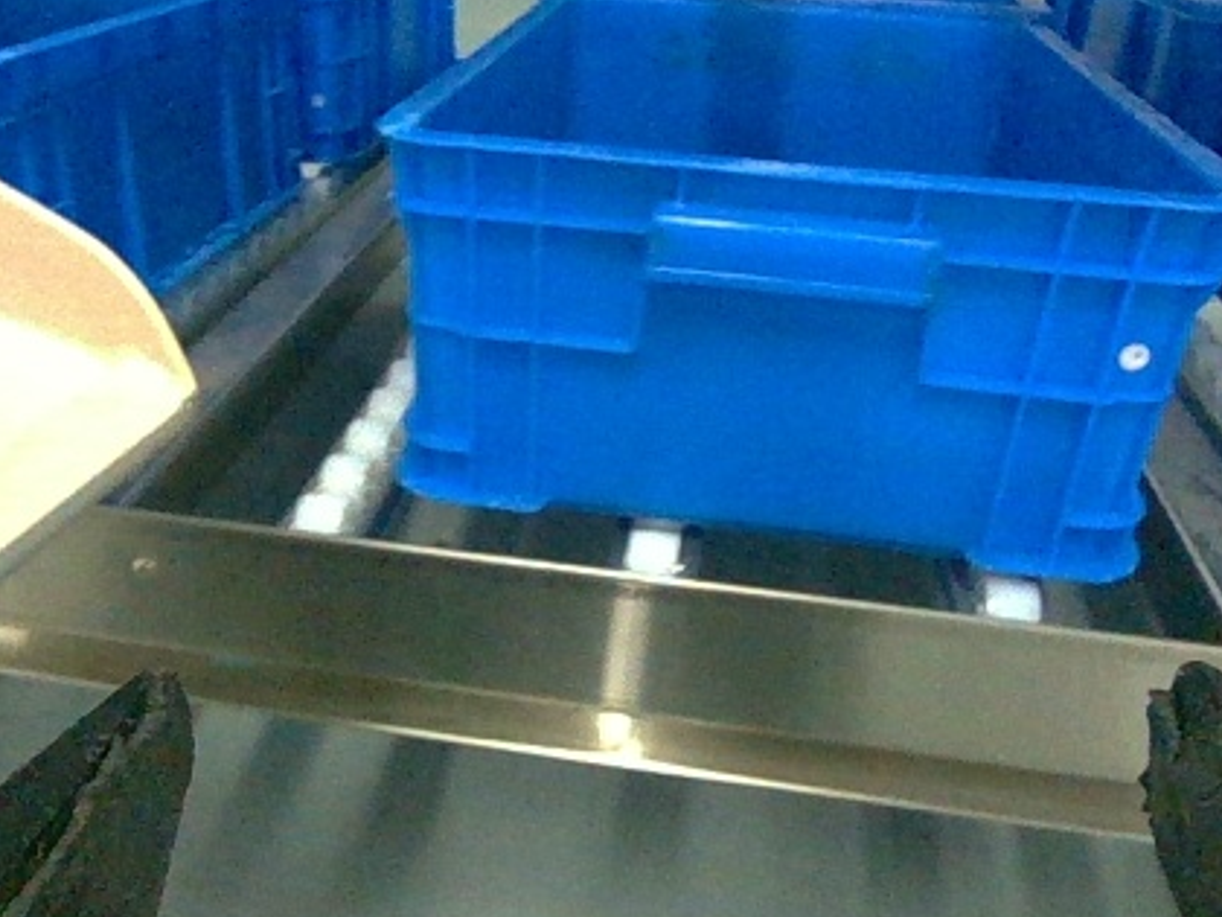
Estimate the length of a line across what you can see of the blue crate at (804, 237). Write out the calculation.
True span ≈ 30.1 cm
Edge pixels: (394, 186), (1214, 289)
Span in pixels = sqrt((1214 - 394)^2 + (289 - 186)^2) = 826 px
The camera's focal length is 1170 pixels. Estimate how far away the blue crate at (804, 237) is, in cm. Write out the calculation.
Distance = focal length * true span / span in pixels = 1170 * 30.1 / 826 = 42.6 cm
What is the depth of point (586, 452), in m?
0.492
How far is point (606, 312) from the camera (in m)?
0.455
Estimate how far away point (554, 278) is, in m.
0.452
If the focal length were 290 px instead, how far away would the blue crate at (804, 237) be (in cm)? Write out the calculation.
Distance = focal length * true span / span in pixels = 290 * 30.1 / 826 = 10.6 cm
